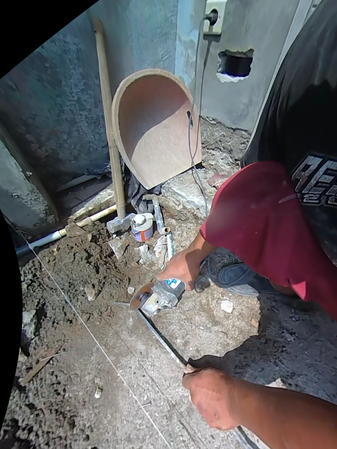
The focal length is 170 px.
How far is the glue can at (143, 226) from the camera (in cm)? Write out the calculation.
Endpoints: (142, 213), (142, 242)
Physical size ≈ 13.3 cm
Size in pixels = 242 - 213 = 29 px
Distance from the camera = focal length * physical size / size in pixels = 170 * 13.3 / 29 = 78.0 cm
